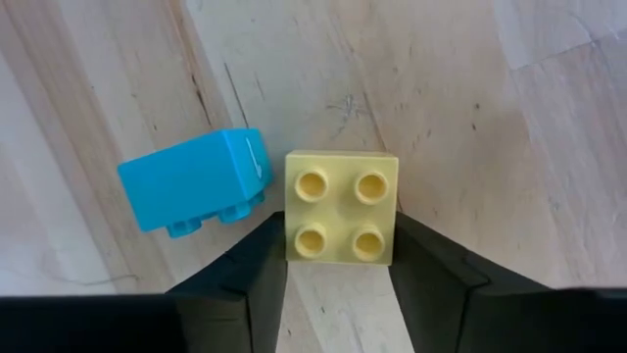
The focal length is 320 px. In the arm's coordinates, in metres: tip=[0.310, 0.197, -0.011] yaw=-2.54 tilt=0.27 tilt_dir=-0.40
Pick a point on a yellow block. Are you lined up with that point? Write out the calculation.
Yellow block: pixel (341, 205)
Going straight down, the gripper lands at: (343, 229)
Offset right in the image ≈ 0.000 m
Offset up in the image ≈ 0.014 m
Image right, in the arm's axes = (cos(yaw), sin(yaw)) = (cos(-2.54), sin(-2.54)) = (-0.824, -0.566)
Image up, in the arm's axes = (-sin(yaw), cos(yaw)) = (0.566, -0.824)
Move = offset right × image right + offset up × image up = 0.000 × (-0.824, -0.566) + 0.014 × (0.566, -0.824) = (0.008, -0.012) m
Target = tip + move = (0.310, 0.197) + (0.008, -0.012) = (0.318, 0.185) m
Length of the move = √(0.008² + (-0.012)²) = 0.014 m
Lined up (within 0.02 m)? 0.014 < 0.02, so yes
